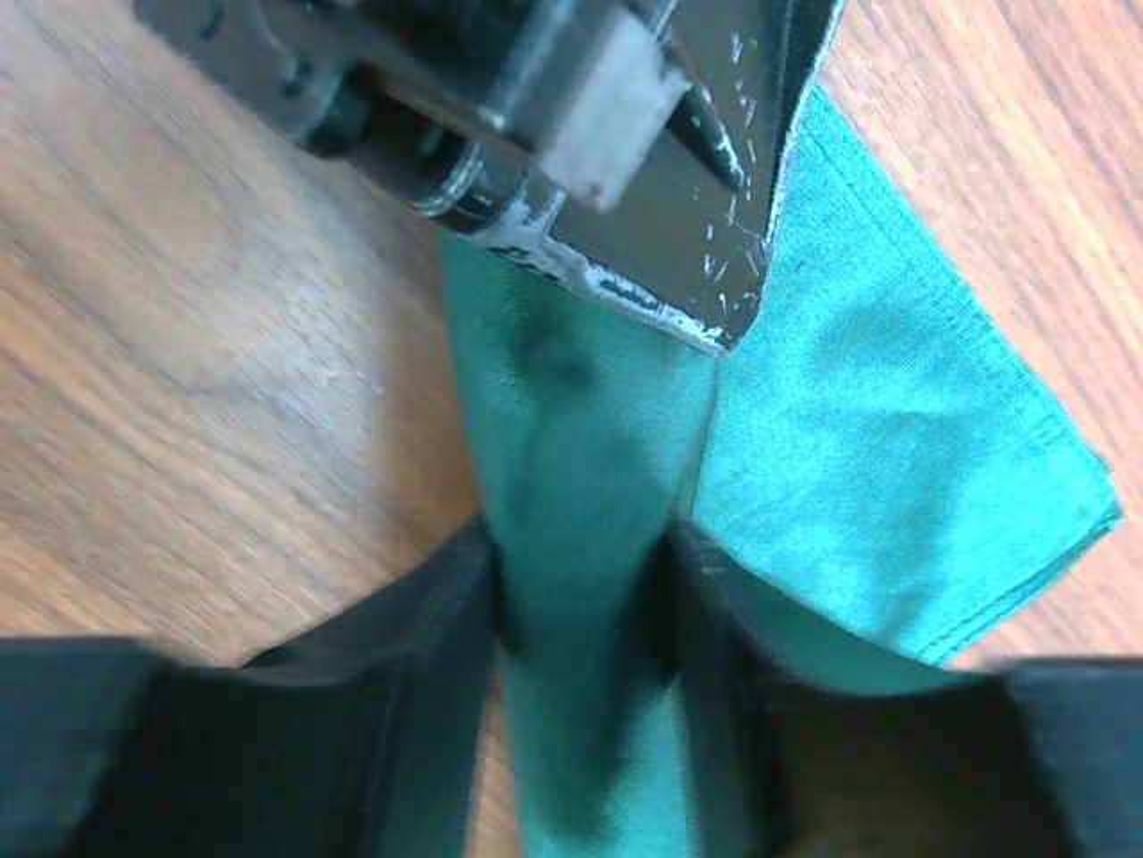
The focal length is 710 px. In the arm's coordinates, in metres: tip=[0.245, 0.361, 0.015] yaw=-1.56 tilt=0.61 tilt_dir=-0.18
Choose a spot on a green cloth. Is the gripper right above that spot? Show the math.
Green cloth: at (876, 454)
Spot straight below the gripper: (579, 524)
Gap right in the picture ≈ 0.067 m
Gap up in the picture ≈ 0.012 m
Picture right, in the arm's axes = (cos(yaw), sin(yaw)) = (cos(-1.56), sin(-1.56)) = (0.011, -1.000)
Picture up, in the arm's axes = (-sin(yaw), cos(yaw)) = (1.000, 0.011)
Move = gap right * picture right + gap up * picture up = 0.067 * (0.011, -1.000) + 0.012 * (1.000, 0.011) = (0.013, -0.067) m
Goal = tip + move = (0.245, 0.361) + (0.013, -0.067) = (0.258, 0.294) m
Distance to move = sqrt(0.013^2 + (-0.067)^2) = 0.068 m
Lined up (within 0.02 m)? 0.068 >= 0.02, so no
